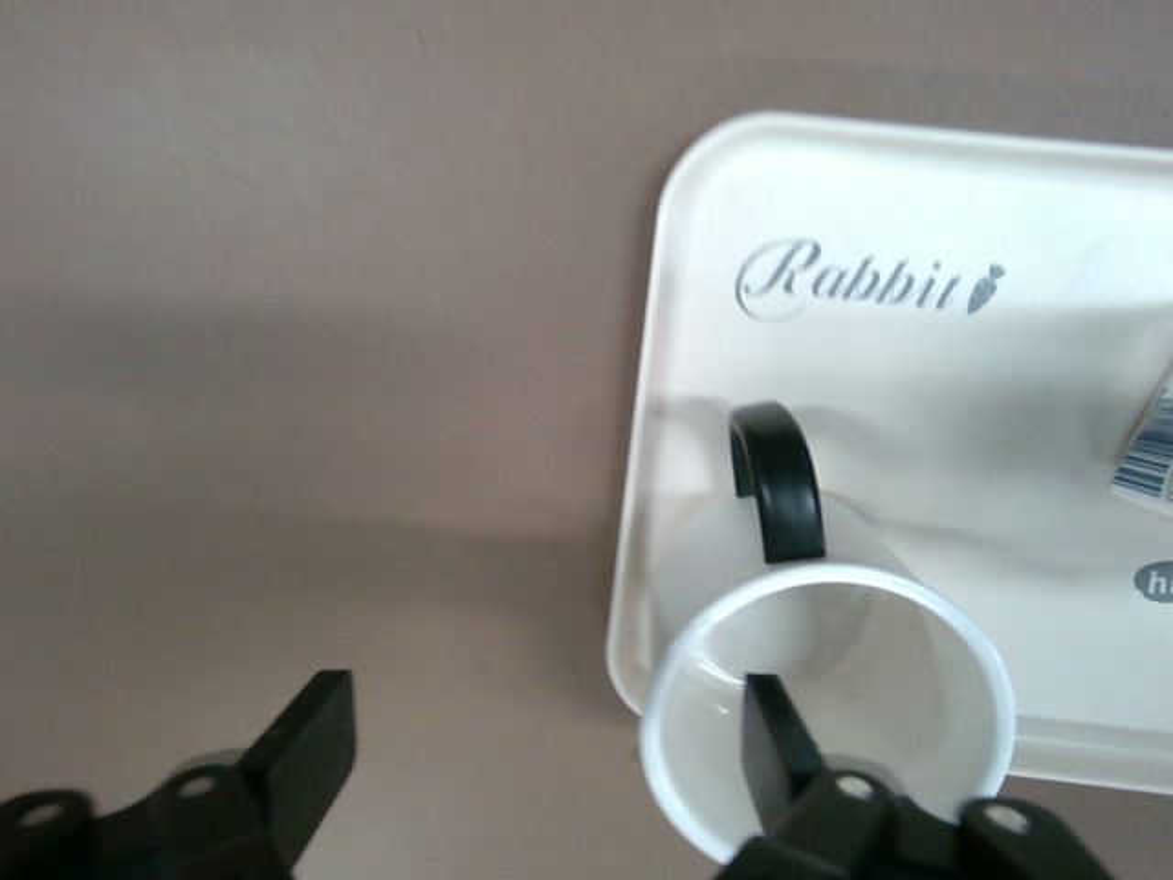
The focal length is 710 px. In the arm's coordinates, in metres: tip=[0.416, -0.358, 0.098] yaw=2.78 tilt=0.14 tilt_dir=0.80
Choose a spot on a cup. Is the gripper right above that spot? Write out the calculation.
Cup: pixel (776, 582)
Where the gripper would land: (581, 551)
Error right in the image ≈ 0.054 m
Error up in the image ≈ 0.026 m, ignoring height (the point only appears below the landing spot because of the viewpoint)
Image right, in the arm's axes = (cos(yaw), sin(yaw)) = (cos(2.78), sin(2.78)) = (-0.935, 0.354)
Image up, in the arm's axes = (-sin(yaw), cos(yaw)) = (-0.354, -0.935)
Move = error right × image right + error up × image up = 0.054 × (-0.935, 0.354) + 0.026 × (-0.354, -0.935) = (-0.060, -0.005) m
Target = tip + move = (0.416, -0.358) + (-0.060, -0.005) = (0.356, -0.363) m
Length of the move = √((-0.060)² + (-0.005)²) = 0.060 m
Lined up (within 0.02 m)? 0.060 ≥ 0.02, so no
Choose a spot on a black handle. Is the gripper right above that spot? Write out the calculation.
Black handle: pixel (772, 457)
Where the gripper would land: (581, 551)
Error right in the image ≈ 0.056 m
Error up in the image ≈ 0.053 m
Image right, in the arm's axes = (cos(yaw), sin(yaw)) = (cos(2.78), sin(2.78)) = (-0.935, 0.354)
Image up, in the arm's axes = (-sin(yaw), cos(yaw)) = (-0.354, -0.935)
Move = error right × image right + error up × image up = 0.056 × (-0.935, 0.354) + 0.053 × (-0.354, -0.935) = (-0.071, -0.030) m
Target = tip + move = (0.416, -0.358) + (-0.071, -0.030) = (0.345, -0.388) m
Length of the move = √((-0.071)² + (-0.030)²) = 0.077 m
Lined up (within 0.02 m)? 0.077 ≥ 0.02, so no
